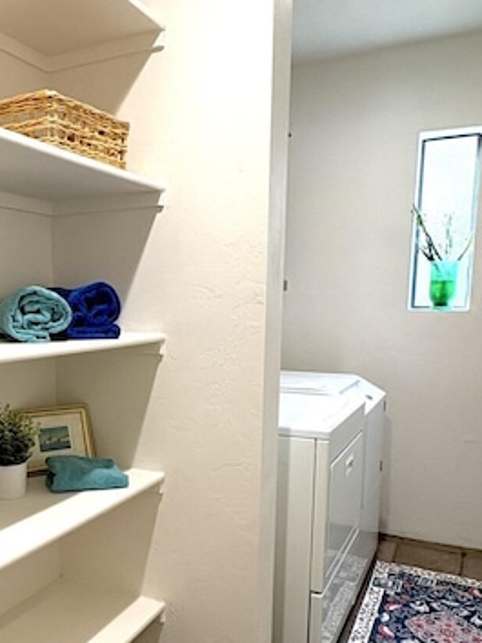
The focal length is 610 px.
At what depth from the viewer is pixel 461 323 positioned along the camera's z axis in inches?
134

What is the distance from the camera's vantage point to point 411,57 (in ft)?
11.3

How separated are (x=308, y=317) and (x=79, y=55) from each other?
2.14 metres

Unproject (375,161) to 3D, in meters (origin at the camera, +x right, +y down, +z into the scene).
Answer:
(0.64, -0.79, 3.53)

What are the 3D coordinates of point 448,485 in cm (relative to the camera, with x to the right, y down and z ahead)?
(104, 89, 339)

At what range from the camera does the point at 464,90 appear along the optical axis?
11.1 feet

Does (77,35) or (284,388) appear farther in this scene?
(284,388)

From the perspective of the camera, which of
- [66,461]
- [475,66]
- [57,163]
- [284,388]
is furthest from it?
[475,66]

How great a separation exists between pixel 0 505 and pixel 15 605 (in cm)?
47

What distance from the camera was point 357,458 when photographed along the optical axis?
2506 millimetres

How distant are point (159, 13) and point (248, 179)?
0.53 metres

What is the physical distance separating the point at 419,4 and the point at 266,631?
2.61m

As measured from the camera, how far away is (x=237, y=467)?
5.51ft

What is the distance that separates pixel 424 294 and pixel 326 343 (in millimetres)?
548

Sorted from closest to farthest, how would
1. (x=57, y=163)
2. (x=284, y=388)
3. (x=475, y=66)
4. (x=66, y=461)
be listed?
(x=57, y=163) < (x=66, y=461) < (x=284, y=388) < (x=475, y=66)

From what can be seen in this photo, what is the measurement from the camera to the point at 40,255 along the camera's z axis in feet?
6.01

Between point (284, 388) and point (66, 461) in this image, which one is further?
point (284, 388)

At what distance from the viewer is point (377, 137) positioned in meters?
3.52

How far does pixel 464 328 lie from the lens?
3.39 m

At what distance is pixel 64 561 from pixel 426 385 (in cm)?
221

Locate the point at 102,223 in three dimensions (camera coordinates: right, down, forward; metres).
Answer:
(-0.42, -0.28, 1.81)

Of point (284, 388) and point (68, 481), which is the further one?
point (284, 388)

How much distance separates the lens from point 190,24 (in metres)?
1.71
